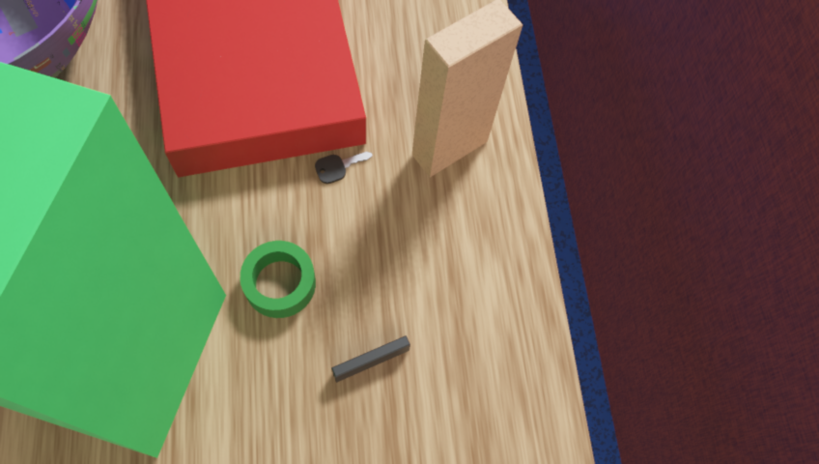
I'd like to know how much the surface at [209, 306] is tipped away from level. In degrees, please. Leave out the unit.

90

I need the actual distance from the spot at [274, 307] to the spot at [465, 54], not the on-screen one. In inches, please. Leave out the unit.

7.8

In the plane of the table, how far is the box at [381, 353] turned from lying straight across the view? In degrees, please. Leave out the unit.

24

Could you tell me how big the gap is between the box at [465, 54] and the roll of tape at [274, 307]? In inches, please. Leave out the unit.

4.2

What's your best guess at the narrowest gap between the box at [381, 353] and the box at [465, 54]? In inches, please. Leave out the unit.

4.8

